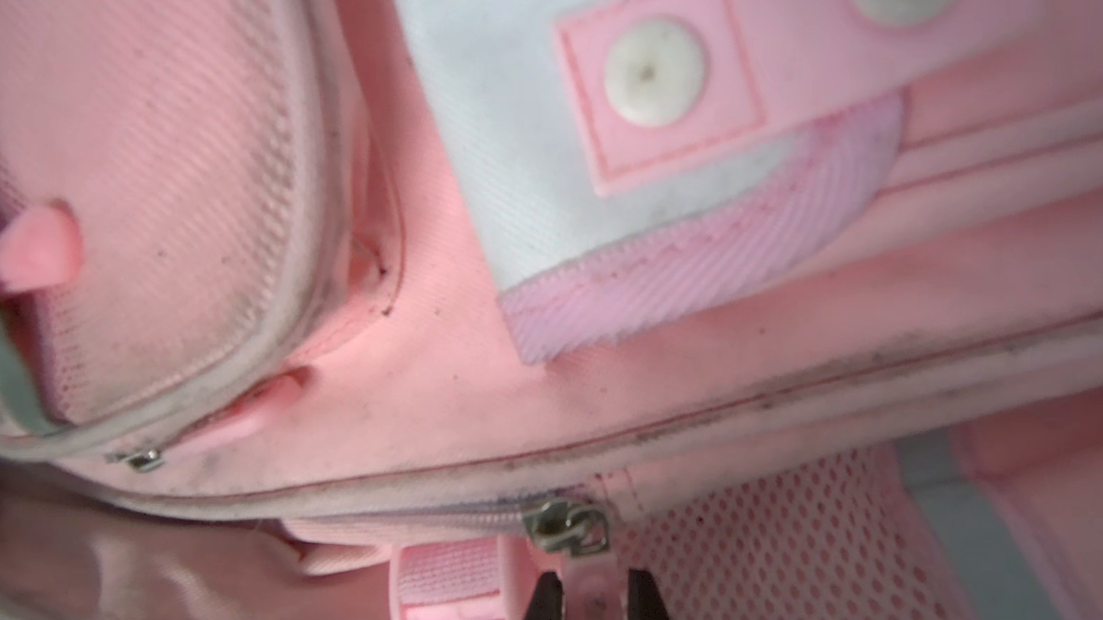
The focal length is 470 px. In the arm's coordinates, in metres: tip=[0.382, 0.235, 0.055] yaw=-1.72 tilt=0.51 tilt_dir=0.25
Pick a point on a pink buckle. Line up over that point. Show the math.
Pink buckle: at (455, 614)
Spot straight below the gripper: (594, 592)
Offset right in the picture ≈ -0.028 m
Offset up in the picture ≈ -0.005 m
Picture right, in the arm's axes = (cos(yaw), sin(yaw)) = (cos(-1.72), sin(-1.72)) = (-0.149, -0.989)
Picture up, in the arm's axes = (-sin(yaw), cos(yaw)) = (0.989, -0.149)
Move = offset right × picture right + offset up × picture up = -0.028 × (-0.149, -0.989) + (-0.005) × (0.989, -0.149) = (-0.001, 0.028) m
Goal = tip + move = (0.382, 0.235) + (-0.001, 0.028) = (0.381, 0.263) m
Length of the move = √((-0.001)² + 0.028²) = 0.028 m
Lined up before moving (within 0.02 m)? 0.028 ≥ 0.02, so no
